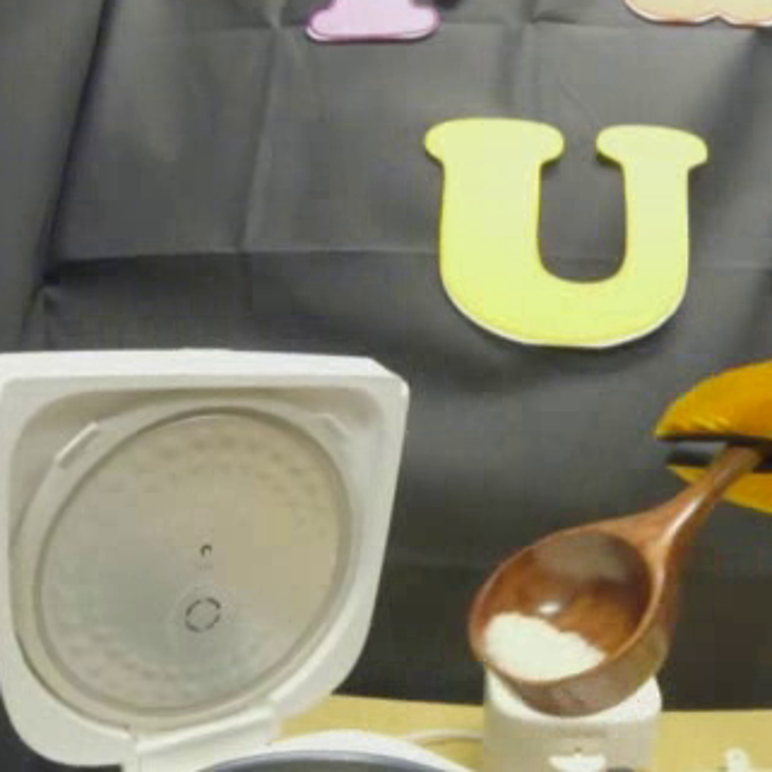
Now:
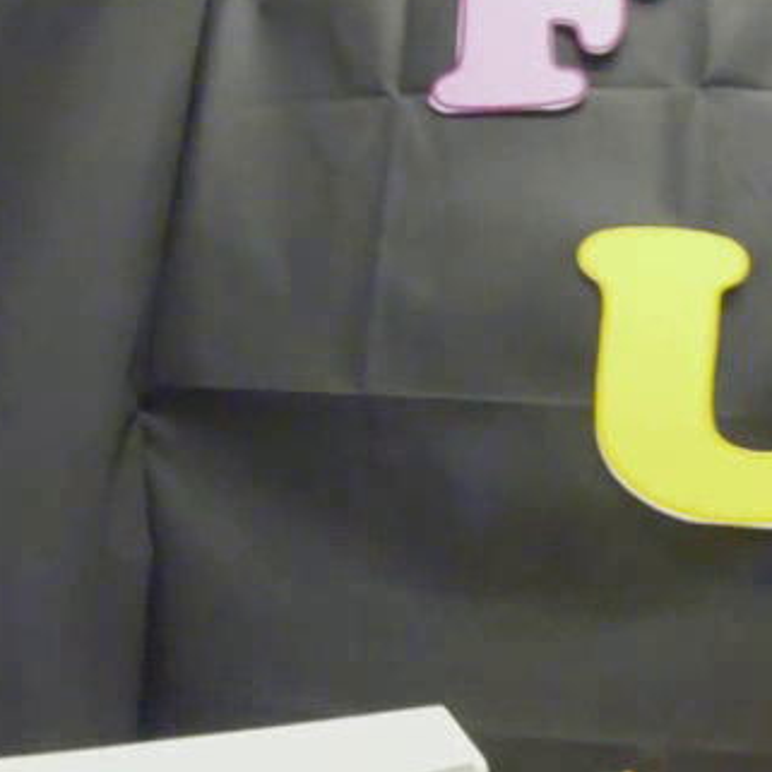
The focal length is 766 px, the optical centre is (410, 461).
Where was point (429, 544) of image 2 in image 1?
hidden
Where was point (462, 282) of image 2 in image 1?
[330, 166]
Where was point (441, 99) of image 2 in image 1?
[317, 30]
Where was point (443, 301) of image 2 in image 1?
[314, 182]
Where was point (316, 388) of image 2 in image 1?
[205, 257]
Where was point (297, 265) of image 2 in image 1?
[189, 157]
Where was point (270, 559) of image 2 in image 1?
hidden
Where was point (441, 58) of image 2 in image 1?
out of view
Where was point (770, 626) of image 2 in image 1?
[600, 434]
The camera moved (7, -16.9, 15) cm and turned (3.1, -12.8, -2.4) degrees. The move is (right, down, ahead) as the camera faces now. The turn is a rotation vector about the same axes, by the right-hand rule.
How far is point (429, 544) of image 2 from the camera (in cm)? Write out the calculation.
In image 1: hidden, so can't triangulate
Estimated depth ~ 84.1 cm
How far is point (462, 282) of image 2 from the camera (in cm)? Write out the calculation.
In image 1: (330, 166)
Lens distortion: too large to triangulate
Estimated depth ~ 81.6 cm
